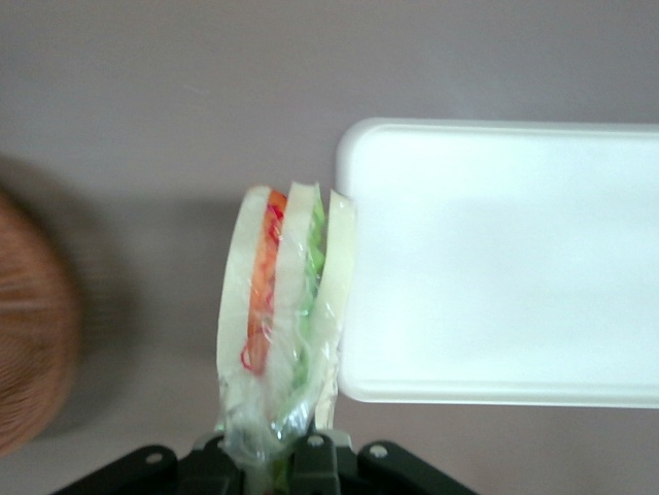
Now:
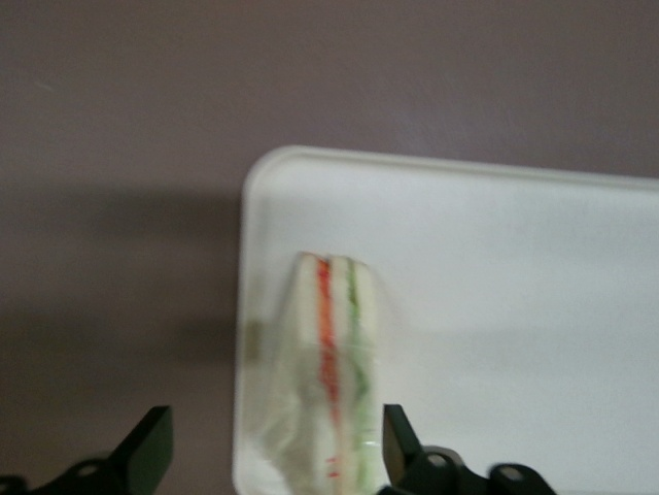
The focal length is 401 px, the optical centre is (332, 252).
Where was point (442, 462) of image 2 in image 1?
on the gripper
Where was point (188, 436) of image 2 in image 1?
hidden
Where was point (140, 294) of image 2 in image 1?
hidden
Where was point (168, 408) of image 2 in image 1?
on the gripper
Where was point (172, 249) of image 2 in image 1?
hidden
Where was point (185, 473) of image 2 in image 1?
hidden
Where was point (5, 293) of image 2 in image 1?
[175, 243]
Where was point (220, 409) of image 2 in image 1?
hidden
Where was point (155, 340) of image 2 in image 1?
hidden
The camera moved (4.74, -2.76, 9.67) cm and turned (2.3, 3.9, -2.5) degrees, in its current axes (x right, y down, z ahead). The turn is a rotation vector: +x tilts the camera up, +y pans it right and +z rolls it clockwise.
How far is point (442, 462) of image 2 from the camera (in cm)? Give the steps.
Match in image 1: it moves with the camera, so can't triangulate
Estimated depth ≈ 10.5 cm
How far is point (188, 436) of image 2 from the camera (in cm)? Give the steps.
Match in image 1: hidden, so can't triangulate
Estimated depth ≈ 29.3 cm
